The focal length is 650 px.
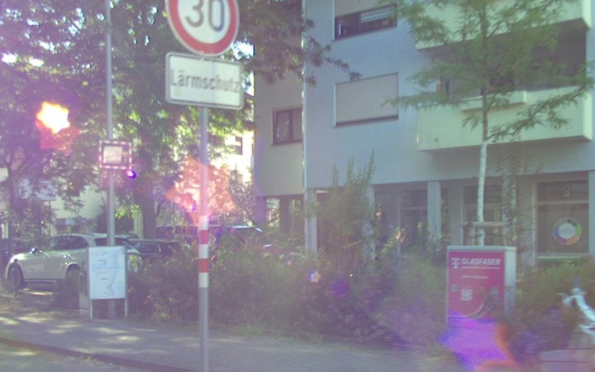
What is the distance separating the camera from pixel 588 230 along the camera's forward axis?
18.9 m

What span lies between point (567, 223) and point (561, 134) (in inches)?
121

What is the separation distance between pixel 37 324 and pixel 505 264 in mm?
6910

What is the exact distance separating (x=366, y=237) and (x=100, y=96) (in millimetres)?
5953

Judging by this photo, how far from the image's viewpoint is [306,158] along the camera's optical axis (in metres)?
21.7

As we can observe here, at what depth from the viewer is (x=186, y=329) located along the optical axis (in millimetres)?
8855

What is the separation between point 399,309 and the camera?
27.1ft

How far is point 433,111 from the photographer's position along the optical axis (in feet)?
60.0

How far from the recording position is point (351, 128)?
2087 centimetres

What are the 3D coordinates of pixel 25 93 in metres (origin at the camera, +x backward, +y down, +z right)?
(-12.89, -1.81, -5.47)

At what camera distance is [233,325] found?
916cm

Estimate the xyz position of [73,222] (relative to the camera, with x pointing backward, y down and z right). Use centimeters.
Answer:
(-1464, 80, -517)

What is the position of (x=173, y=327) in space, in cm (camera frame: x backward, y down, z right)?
(-905, 196, -177)

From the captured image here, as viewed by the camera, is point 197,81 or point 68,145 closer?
point 197,81

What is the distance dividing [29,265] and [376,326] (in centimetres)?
1324

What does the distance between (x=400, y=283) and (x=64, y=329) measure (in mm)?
4883

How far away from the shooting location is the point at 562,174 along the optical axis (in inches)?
760

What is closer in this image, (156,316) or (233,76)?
(233,76)

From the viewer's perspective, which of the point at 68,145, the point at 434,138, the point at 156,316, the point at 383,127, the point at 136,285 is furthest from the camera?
the point at 383,127

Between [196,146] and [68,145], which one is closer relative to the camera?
[68,145]

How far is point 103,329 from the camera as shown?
29.6ft

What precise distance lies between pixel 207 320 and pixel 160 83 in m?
6.06

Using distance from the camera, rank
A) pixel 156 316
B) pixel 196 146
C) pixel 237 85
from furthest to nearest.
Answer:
1. pixel 196 146
2. pixel 156 316
3. pixel 237 85
